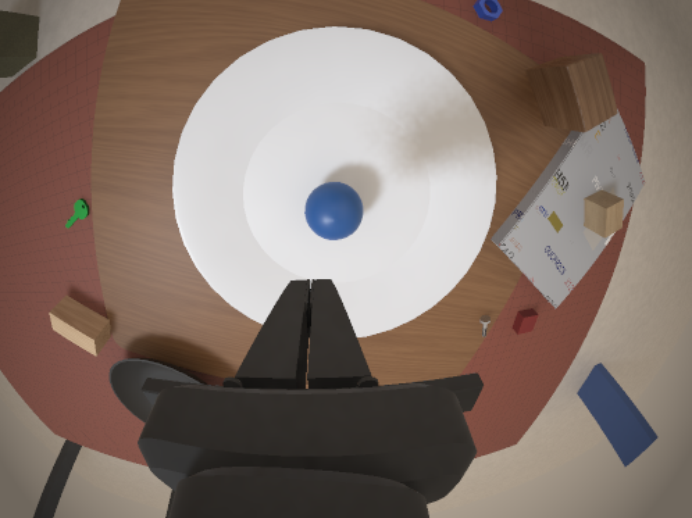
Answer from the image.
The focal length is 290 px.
Comparing the plate at [349, 135] with the block at [525, 321], the object at greater depth is the block.
The point at [179, 34] appears at a camera distance of 5.7 inches.
Between the book at [559, 209] and the nut at [491, 4], the nearer to the camera turns out to be the nut.
